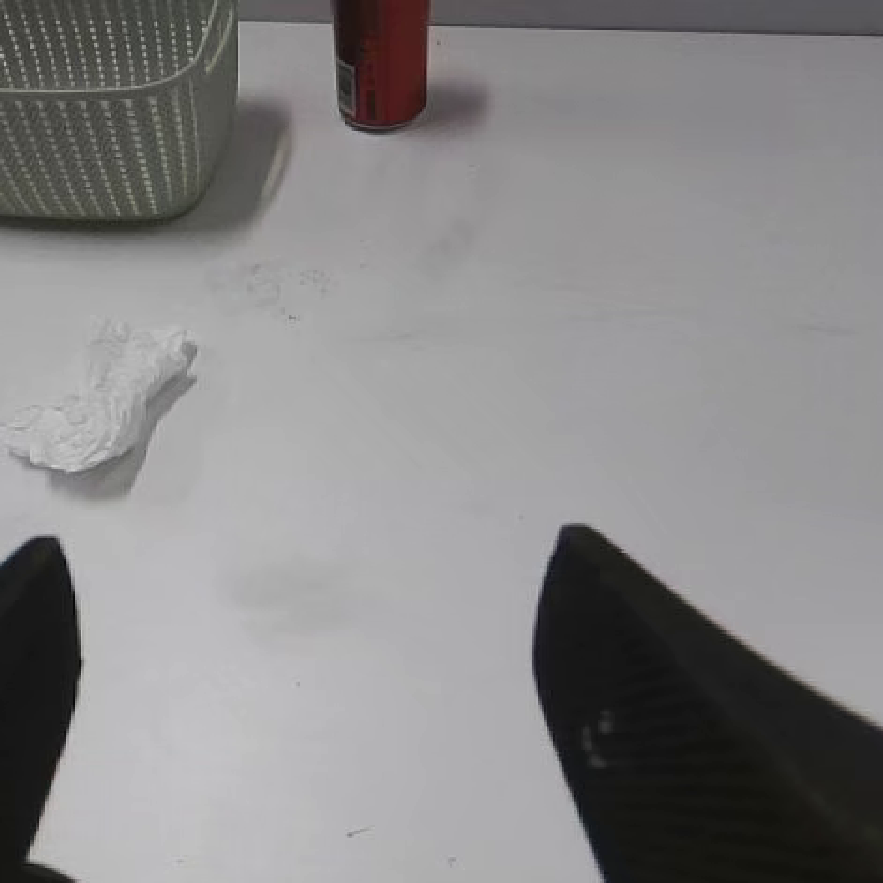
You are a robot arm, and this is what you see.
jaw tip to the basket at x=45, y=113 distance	39.3 centimetres
